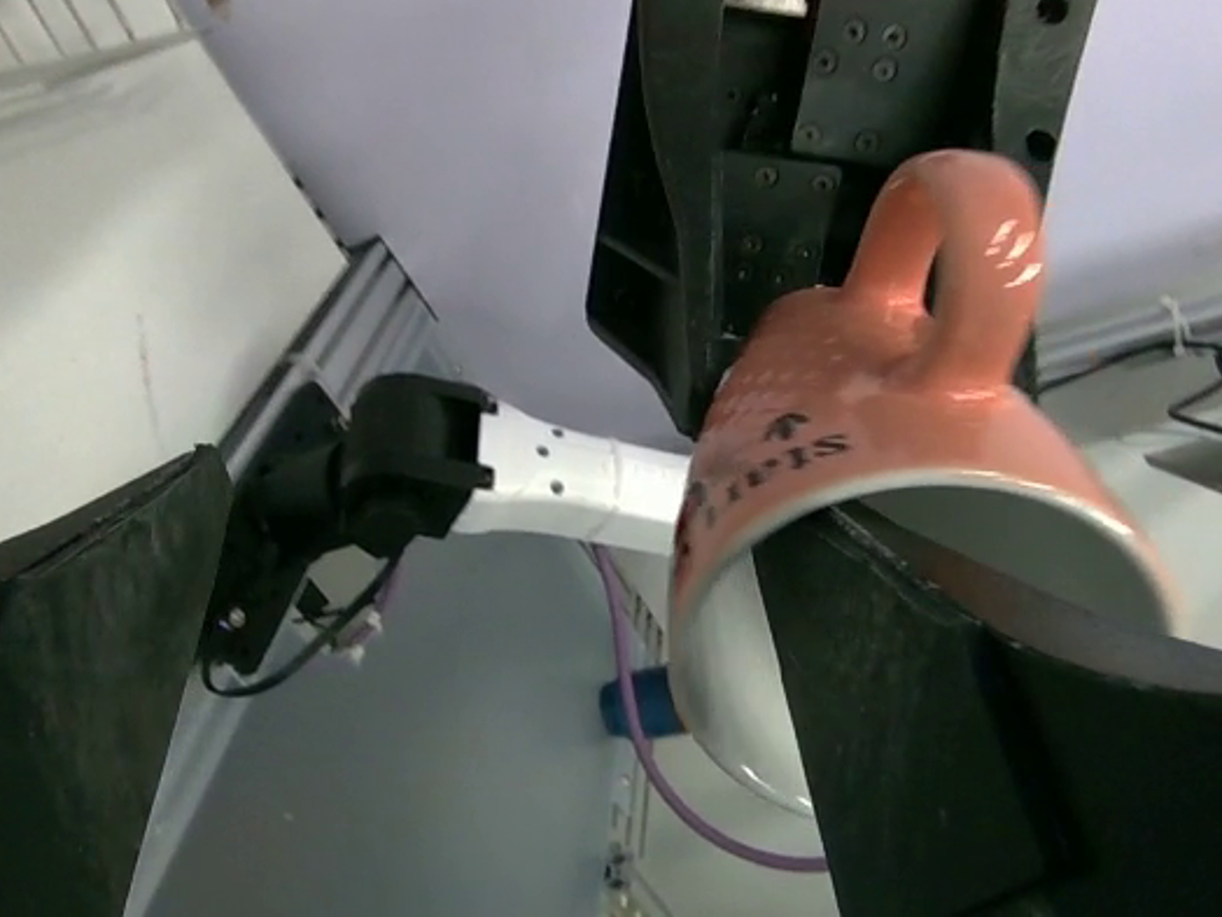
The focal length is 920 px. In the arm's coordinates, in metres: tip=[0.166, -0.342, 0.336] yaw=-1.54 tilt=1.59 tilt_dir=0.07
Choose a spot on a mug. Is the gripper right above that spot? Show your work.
Mug: at (880, 402)
Where the gripper would land: (485, 471)
Offset right in the picture ≈ 0.007 m
Offset up in the picture ≈ -0.006 m (as if seen from straight overhead; perspective puts the point's pixel above the landing spot)
Picture right, in the arm's axes = (cos(yaw), sin(yaw)) = (cos(-1.54), sin(-1.54)) = (0.031, -1.000)
Picture up, in the arm's axes = (-sin(yaw), cos(yaw)) = (1.000, 0.031)
Move = offset right · picture right + offset up · picture up = 0.007 · (0.031, -1.000) + (-0.006) · (1.000, 0.031) = (-0.006, -0.007) m
Target = tip + move = (0.166, -0.342) + (-0.006, -0.007) = (0.160, -0.349) m
Length of the move = √((-0.006)² + (-0.007)²) = 0.009 m
Lined up (within 0.02 m)? 0.009 < 0.02, so yes
